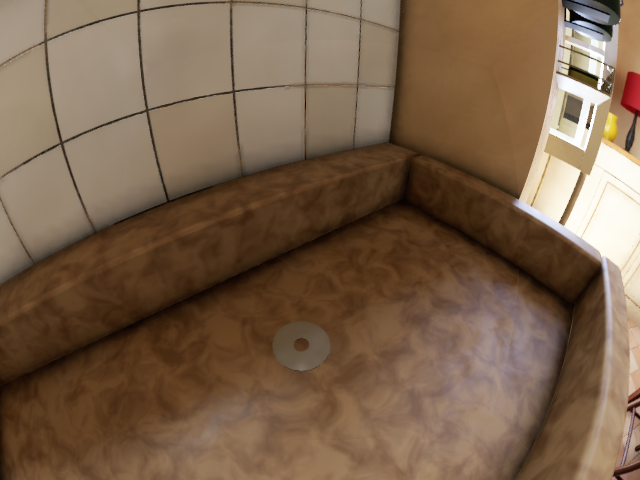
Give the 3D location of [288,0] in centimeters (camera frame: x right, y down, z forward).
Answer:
(-4.2, -32.3, 23.4)

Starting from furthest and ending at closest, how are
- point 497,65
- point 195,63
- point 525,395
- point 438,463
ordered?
1. point 497,65
2. point 195,63
3. point 525,395
4. point 438,463

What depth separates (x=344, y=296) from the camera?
0.301m

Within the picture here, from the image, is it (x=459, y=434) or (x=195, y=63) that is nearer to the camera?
(x=459, y=434)

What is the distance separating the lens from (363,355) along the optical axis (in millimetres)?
238

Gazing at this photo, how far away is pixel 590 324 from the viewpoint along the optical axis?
0.170 metres

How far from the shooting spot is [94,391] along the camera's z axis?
165 millimetres

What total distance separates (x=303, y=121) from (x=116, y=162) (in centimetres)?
27.1

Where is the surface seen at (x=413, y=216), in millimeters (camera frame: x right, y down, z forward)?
(174, -44, 451)

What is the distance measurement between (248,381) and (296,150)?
1.074 feet

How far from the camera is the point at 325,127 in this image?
0.395 meters

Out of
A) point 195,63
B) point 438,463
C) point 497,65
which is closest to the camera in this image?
point 438,463

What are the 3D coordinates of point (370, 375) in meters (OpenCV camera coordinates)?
(0.049, 0.131, 0.220)

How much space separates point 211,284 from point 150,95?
242 millimetres

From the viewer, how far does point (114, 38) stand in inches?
5.68

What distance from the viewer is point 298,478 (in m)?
0.140

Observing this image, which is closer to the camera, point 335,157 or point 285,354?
point 285,354

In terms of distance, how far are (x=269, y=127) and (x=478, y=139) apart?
34.8cm

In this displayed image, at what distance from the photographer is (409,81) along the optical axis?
16.26 inches

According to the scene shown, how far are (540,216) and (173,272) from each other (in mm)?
515

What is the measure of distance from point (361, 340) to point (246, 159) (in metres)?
0.278

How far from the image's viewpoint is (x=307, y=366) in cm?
22.7

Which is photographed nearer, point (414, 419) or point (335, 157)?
point (414, 419)
